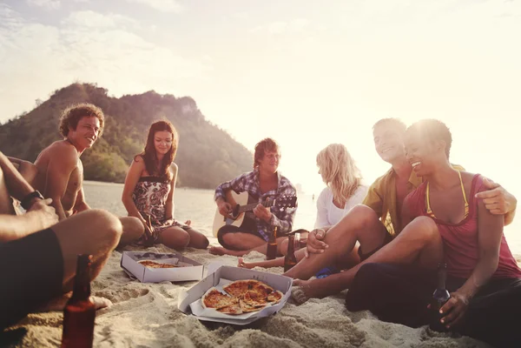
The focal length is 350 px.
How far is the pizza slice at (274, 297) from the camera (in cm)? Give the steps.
Endpoints: (267, 296), (282, 296)
True size ~ 11.2 cm
Size in the image = 282 - 267 = 15 px
Depth = focal length * true size / size in the image = 350 * 11.2 / 15 = 261.3 cm
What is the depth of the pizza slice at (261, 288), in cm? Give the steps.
Endpoints: (248, 283), (272, 292)
True size ~ 19.5 cm
Size in the image = sqrt((272 - 248)**2 + (292 - 283)**2) = 26 px
Depth = focal length * true size / size in the image = 350 * 19.5 / 26 = 262.5 cm
